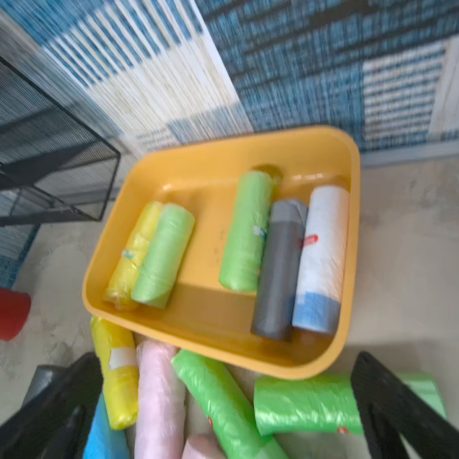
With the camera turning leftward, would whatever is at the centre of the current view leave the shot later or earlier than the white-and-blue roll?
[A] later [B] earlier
A
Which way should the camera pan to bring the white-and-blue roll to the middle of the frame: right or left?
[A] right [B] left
A
